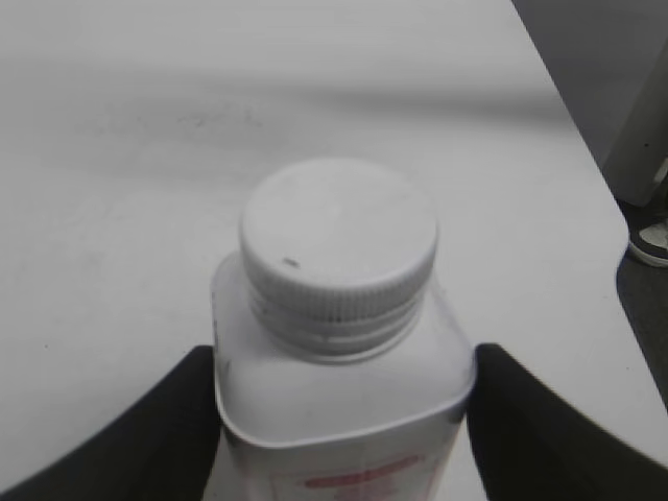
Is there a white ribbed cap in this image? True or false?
true
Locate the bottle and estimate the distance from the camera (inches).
(340, 416), 4 in
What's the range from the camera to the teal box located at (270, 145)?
teal box not found
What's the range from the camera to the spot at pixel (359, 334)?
4 in
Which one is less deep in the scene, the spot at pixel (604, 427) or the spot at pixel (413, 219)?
the spot at pixel (413, 219)
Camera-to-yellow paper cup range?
not found
